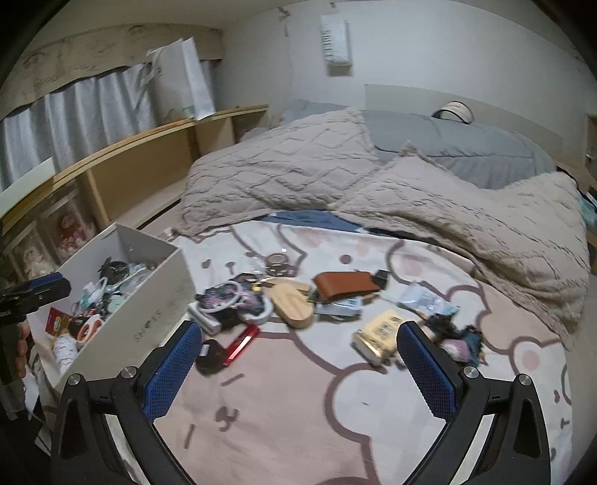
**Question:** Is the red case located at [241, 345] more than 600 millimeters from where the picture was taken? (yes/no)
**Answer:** No.

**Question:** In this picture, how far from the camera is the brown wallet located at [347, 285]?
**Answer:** Roughly 345 millimeters.

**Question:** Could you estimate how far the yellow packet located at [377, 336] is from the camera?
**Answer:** Somewhere near 277 millimeters.

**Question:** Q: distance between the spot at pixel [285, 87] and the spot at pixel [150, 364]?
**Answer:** My estimate is 1364 millimeters.

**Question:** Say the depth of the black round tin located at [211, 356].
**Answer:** Depth: 278 millimeters.

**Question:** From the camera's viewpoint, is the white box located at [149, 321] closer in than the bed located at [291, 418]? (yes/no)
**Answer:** No.

